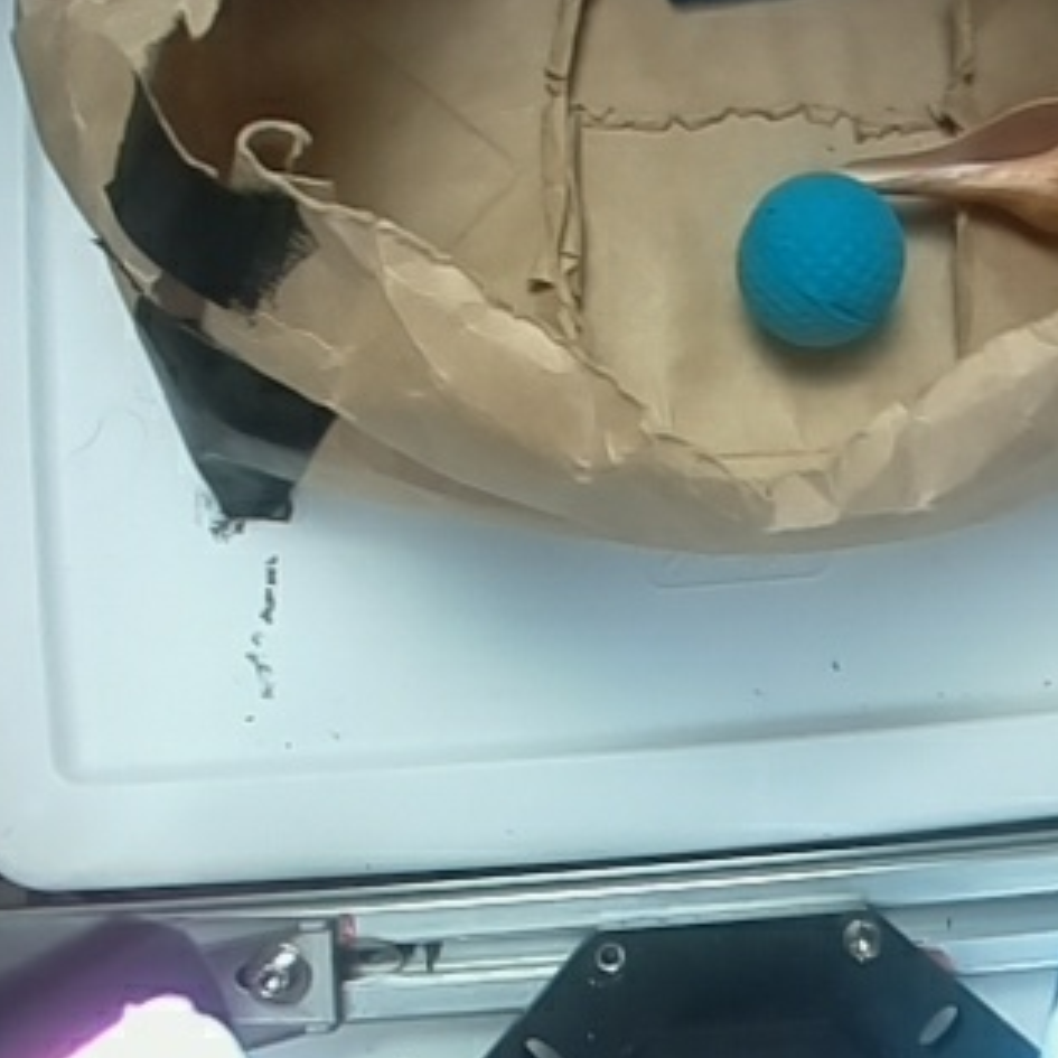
Q1. The blue ball at (824, 263) — how wide is it in reality, in centimetres? Leave out the unit.
A1. 3.8

Q2. What's the depth to the blue ball at (824, 263), in centimetres? Leave out the unit.
A2. 25.4

Q3. What depth would a depth sensor at the camera report for the paper bag at (428, 314), in centimetres? Leave out the unit.
A3. 15.7

